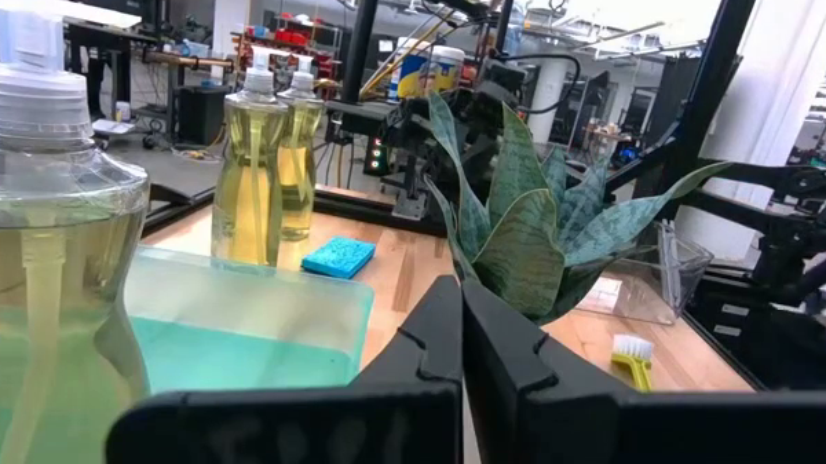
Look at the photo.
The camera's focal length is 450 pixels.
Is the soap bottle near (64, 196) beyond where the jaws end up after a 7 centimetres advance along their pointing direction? no
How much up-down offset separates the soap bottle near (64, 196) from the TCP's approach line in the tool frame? up 1.3 centimetres
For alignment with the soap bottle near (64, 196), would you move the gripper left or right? left
